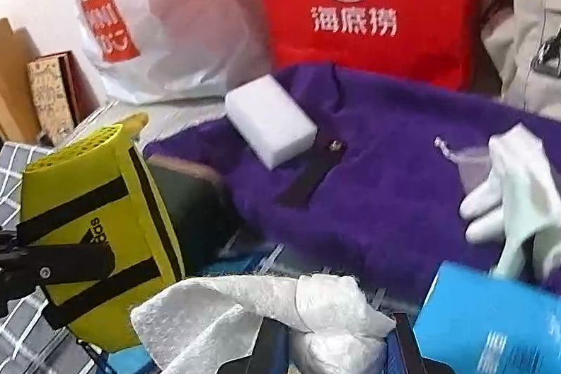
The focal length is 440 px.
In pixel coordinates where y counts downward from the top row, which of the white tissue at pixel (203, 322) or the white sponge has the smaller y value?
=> the white sponge
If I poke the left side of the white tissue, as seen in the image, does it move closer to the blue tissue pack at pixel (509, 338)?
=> yes
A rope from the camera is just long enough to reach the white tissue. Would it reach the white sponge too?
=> no
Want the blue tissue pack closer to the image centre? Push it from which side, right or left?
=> right
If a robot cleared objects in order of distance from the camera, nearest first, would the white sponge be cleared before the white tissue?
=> no
